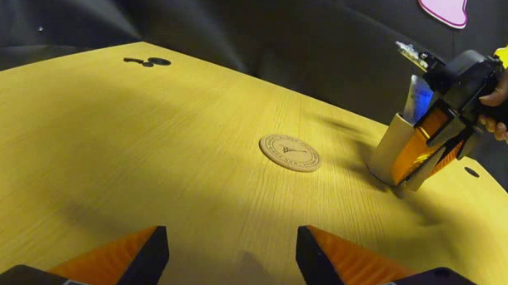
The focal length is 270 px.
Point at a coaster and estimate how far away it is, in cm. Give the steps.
Pixel: (291, 152)
Opposite edges: (259, 139), (320, 166)
Size in pixels = √((320 - 259)² + (166 - 139)²) = 67 px
True size ≈ 9.2 cm
Depth = focal length × true size / size in pixels = 270 × 9.2 / 67 = 37.1 cm
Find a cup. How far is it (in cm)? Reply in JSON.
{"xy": [390, 153], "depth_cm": 33.9}
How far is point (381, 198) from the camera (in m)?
0.298
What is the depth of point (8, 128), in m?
0.200
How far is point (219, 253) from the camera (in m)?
0.168
